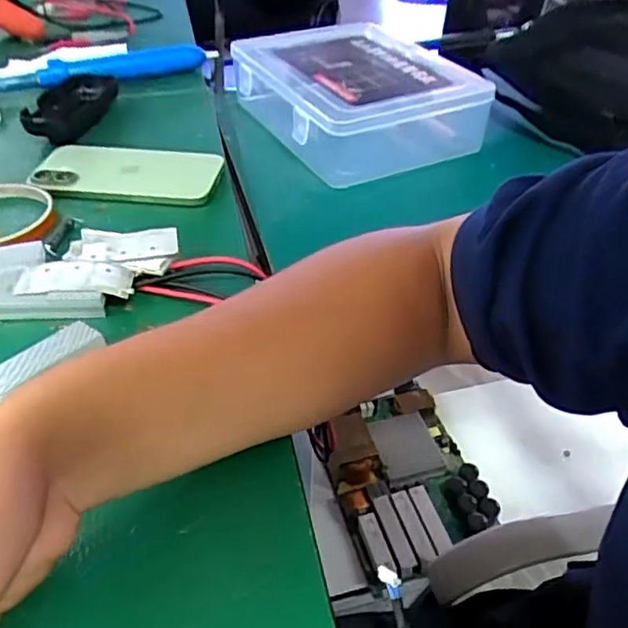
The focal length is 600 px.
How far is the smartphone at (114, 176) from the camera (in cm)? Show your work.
Edge pixels: (34, 169), (217, 182)
Real size across the line of sight ≈ 14.6 cm
Size in pixels = sqrt((217 - 34)^2 + (182 - 169)^2) = 183 px
Distance from the camera = focal length * real size / size in pixels = 600 * 14.6 / 183 = 47.9 cm
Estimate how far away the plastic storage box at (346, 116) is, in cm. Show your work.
Edge pixels: (257, 121), (494, 84)
Real size across the line of sight ≈ 21.9 cm
Size in pixels = sqrt((494 - 257)^2 + (121 - 84)^2) = 240 px
Distance from the camera = focal length * real size / size in pixels = 600 * 21.9 / 240 = 54.8 cm
